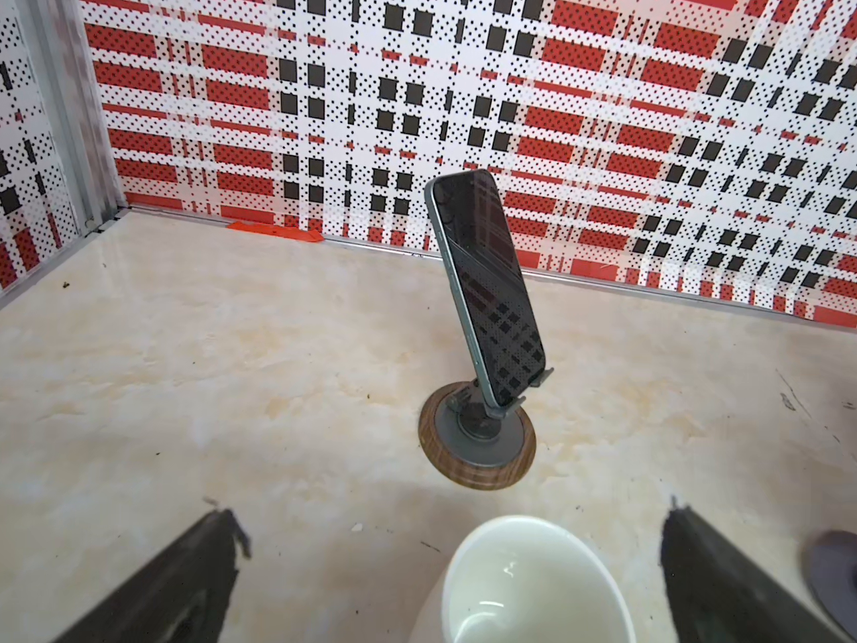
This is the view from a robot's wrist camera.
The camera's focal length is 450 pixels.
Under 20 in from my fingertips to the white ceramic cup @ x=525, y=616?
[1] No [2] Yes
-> [2] Yes
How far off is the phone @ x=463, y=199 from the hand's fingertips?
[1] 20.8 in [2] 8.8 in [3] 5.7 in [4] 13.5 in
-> [2] 8.8 in
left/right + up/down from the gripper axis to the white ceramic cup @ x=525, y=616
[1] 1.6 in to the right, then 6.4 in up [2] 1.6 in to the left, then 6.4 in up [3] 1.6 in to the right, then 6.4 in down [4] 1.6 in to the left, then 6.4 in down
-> [3] 1.6 in to the right, then 6.4 in down
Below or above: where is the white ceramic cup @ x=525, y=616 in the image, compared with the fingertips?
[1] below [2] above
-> [1] below
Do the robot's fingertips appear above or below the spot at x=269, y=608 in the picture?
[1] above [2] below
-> [1] above
